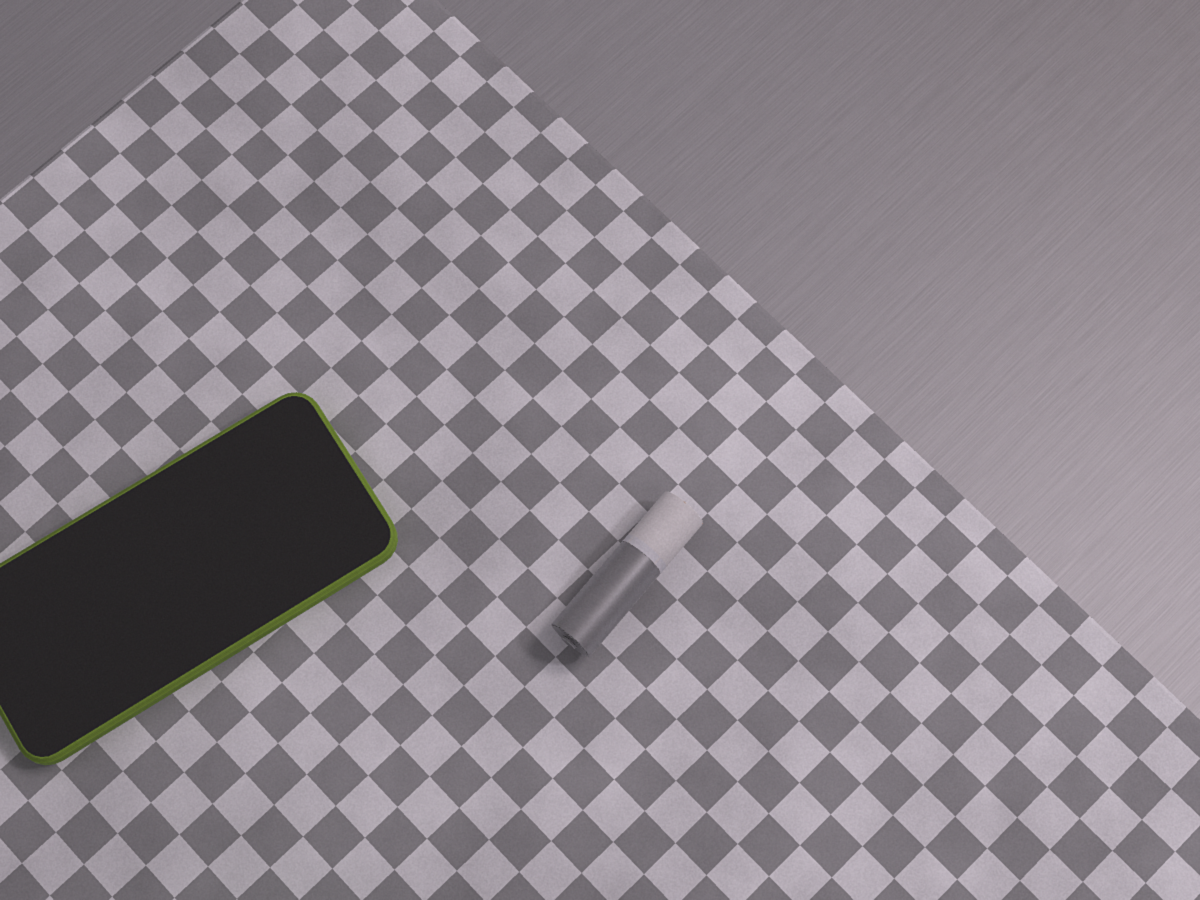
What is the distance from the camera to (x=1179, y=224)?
1671 mm

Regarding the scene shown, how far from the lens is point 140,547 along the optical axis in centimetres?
75.5

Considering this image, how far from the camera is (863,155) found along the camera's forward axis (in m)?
1.692

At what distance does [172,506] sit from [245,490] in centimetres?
2.7

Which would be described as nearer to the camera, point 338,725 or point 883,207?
point 338,725

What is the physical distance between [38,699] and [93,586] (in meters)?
0.045

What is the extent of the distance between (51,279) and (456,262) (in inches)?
6.16

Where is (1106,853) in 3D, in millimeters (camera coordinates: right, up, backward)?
(179, -143, -727)

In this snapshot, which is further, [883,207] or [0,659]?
[883,207]

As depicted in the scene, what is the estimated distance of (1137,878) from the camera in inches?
28.53

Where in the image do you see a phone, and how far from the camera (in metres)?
(181, 575), 0.752 metres

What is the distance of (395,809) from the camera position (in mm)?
734

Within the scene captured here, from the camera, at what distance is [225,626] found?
74.6 cm

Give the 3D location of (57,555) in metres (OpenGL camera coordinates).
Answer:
(-0.199, -0.039, -0.755)

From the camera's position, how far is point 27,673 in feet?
2.434

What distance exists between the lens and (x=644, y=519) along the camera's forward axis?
2.460ft

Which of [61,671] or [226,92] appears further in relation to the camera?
[226,92]

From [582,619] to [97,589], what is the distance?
178 mm
